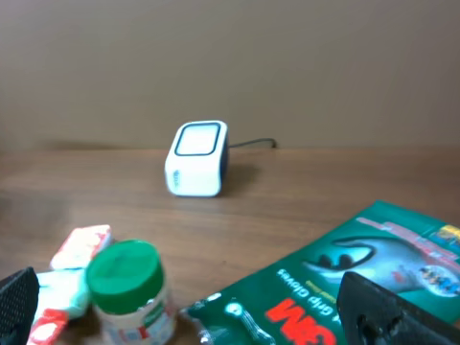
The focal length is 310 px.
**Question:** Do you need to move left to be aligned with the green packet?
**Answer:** No.

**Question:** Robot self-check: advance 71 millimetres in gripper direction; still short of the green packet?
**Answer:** Yes.

